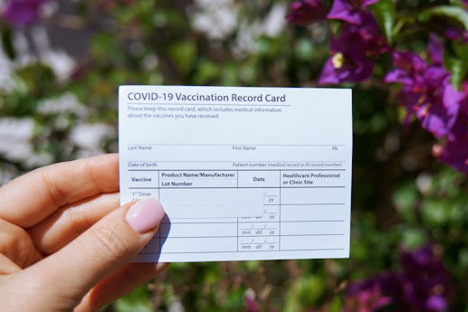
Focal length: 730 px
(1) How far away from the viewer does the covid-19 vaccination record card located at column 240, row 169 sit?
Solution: 31.5 cm
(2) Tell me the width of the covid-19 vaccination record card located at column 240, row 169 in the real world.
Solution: 10.2 cm
